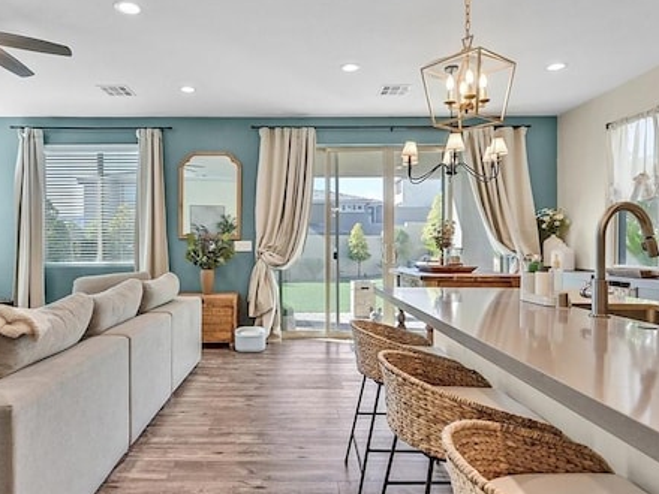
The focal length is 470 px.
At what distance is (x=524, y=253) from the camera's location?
5716 mm

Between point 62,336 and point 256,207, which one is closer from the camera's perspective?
point 62,336

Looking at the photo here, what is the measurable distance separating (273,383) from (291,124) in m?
3.21

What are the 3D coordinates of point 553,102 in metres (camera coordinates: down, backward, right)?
(-1.57, -5.36, 2.41)

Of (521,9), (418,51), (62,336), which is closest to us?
(62,336)

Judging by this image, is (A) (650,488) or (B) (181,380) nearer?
(A) (650,488)

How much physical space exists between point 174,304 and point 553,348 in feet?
10.6

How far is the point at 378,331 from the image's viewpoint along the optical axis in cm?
223

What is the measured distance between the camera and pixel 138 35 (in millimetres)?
3387

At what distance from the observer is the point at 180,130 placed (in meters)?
5.68

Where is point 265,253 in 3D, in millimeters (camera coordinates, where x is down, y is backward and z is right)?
(82, -5584, -775)

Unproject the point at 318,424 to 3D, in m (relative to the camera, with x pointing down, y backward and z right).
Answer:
(1.13, -3.00, -0.08)

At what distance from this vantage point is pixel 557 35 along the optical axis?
11.8ft

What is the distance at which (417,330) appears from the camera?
5.82 meters

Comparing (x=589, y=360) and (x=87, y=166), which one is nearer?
(x=589, y=360)

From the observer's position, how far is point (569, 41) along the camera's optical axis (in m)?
3.72

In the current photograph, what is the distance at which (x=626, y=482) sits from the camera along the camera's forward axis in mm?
1040

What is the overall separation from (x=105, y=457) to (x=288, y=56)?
3.12m

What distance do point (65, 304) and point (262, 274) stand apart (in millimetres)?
3402

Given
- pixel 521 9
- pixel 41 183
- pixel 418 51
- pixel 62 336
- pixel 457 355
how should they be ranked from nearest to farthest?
1. pixel 62 336
2. pixel 457 355
3. pixel 521 9
4. pixel 418 51
5. pixel 41 183

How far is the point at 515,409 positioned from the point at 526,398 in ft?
0.88

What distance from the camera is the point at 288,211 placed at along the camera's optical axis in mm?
5614

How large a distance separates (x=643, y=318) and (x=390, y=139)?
425 cm
